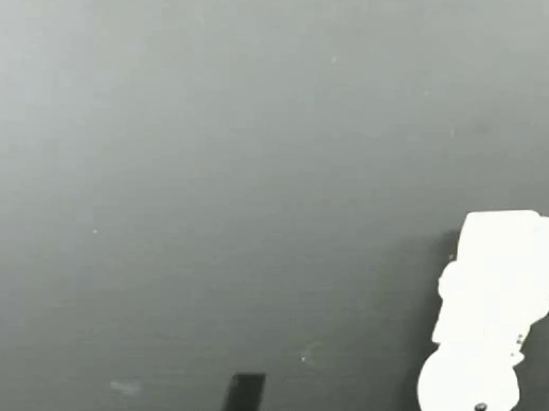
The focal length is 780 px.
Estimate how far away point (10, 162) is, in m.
0.273
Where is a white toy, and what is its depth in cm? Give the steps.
Location: (502, 277)
Endpoints: (434, 329), (520, 360)
Size in the image = √((520 - 434)² + (360 - 329)²) = 91 px
Real size ≈ 3.2 cm
Depth = focal length · real size / size in the image = 780 · 3.2 / 91 = 27.4 cm
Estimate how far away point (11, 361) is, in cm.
28.9
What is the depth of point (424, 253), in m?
0.283
